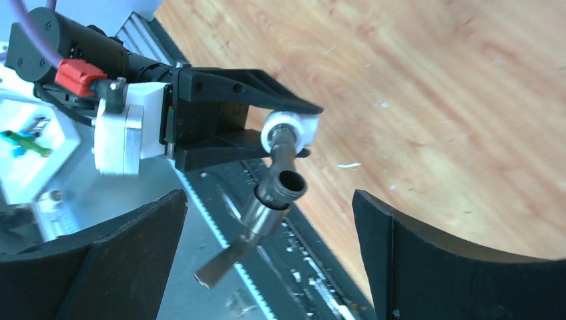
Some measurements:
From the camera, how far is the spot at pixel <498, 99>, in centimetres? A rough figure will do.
38
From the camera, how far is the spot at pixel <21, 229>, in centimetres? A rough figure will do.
79
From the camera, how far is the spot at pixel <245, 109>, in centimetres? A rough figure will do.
30
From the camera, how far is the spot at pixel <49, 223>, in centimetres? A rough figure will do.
77
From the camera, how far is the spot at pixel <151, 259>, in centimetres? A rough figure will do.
11
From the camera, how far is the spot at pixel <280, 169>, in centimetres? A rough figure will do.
18
